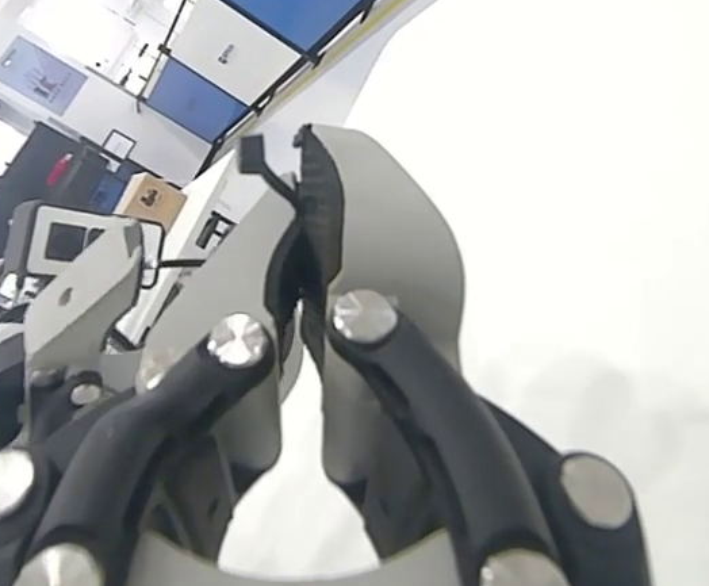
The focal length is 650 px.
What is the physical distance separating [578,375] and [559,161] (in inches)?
5.16

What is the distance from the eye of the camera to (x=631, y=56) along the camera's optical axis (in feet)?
1.057

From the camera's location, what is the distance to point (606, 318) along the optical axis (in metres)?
0.265

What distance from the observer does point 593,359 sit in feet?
0.860

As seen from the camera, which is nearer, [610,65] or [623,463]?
[623,463]

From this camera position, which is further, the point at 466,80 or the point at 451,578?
the point at 466,80

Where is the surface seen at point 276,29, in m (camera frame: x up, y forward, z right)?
(1.840, 3.873, -0.493)

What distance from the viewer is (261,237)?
0.115 m

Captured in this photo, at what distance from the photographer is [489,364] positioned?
31.4 cm

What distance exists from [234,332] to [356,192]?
0.035 m

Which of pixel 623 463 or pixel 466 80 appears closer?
pixel 623 463

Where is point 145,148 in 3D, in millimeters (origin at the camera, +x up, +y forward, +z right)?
(1257, 4824, -1694)

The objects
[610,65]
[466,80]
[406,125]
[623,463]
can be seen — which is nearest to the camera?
[623,463]

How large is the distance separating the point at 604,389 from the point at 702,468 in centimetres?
4.8

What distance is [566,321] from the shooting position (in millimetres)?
284

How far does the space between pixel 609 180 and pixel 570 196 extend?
0.023 m

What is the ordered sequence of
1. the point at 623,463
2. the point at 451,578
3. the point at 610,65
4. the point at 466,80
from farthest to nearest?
the point at 466,80
the point at 610,65
the point at 623,463
the point at 451,578

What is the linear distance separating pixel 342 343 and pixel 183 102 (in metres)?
5.144

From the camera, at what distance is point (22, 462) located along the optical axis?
76 millimetres

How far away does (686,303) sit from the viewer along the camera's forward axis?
237mm

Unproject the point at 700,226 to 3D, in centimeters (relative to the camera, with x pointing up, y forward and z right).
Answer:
(3.0, 24.6, 13.6)

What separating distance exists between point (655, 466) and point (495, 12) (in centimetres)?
40.2

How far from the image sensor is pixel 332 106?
10.574 feet
